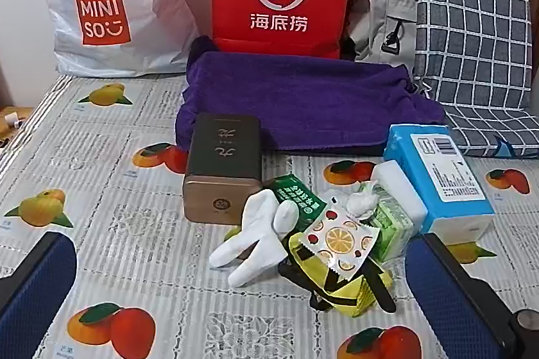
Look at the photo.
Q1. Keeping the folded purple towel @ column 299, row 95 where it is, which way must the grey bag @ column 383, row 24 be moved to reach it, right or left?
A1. left

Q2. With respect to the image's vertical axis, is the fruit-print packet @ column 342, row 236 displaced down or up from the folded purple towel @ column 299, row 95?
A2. down

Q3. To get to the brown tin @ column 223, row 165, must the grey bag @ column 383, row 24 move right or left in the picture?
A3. left

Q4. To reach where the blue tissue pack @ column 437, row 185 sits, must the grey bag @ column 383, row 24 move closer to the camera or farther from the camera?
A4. closer

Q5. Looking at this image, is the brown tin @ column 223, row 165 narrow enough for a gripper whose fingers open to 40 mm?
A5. no

